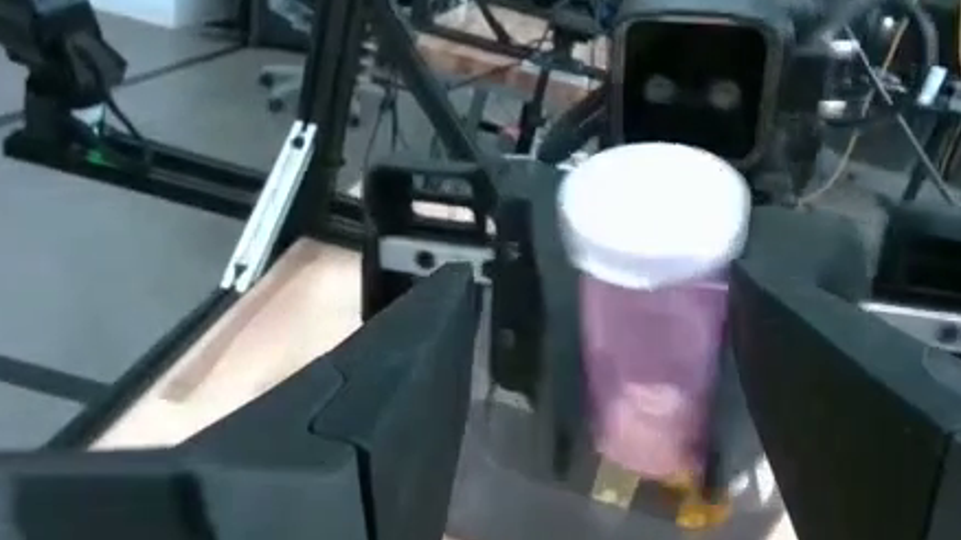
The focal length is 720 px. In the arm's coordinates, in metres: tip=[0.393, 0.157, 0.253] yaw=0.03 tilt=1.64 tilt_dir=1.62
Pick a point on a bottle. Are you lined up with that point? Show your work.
Bottle: pixel (652, 323)
Going straight down, the gripper lands at: (618, 297)
Error right in the picture ≈ 0.008 m
Error up in the picture ≈ 0.005 m (measured in the arm's xy plane; from this camera angle, the point appears below the landing spot)
Picture right, in the arm's axes = (cos(yaw), sin(yaw)) = (cos(0.03), sin(0.03)) = (1.000, 0.030)
Picture up, in the arm's axes = (-sin(yaw), cos(yaw)) = (-0.030, 1.000)
Move = error right × picture right + error up × picture up = 0.008 × (1.000, 0.030) + 0.005 × (-0.030, 1.000) = (0.008, 0.005) m
New position = tip + move = (0.393, 0.157) + (0.008, 0.005) = (0.401, 0.162) m
Distance to move = √(0.008² + 0.005²) = 0.009 m
Lined up (within 0.02 m)? 0.009 < 0.02, so yes
